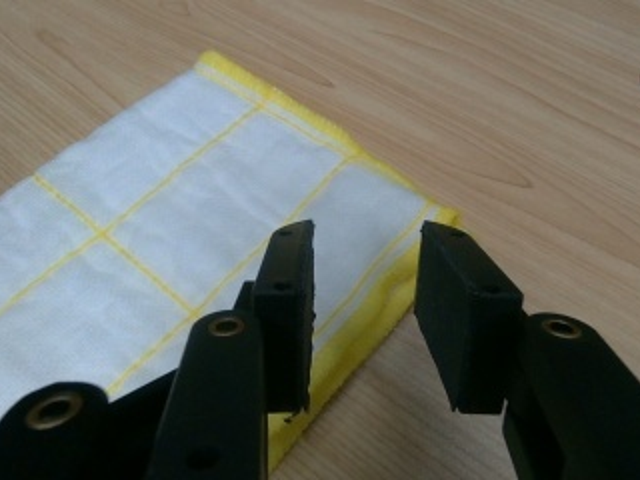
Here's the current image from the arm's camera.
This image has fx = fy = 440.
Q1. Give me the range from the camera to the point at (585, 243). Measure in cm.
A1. 16.2 cm.

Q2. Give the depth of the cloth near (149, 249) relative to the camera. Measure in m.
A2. 0.158 m.

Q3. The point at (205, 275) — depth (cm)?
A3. 15.3 cm.

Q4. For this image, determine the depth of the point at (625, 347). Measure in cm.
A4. 14.2 cm.

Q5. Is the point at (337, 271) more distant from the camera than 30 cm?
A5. No.

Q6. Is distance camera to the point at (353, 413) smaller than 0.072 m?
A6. No.

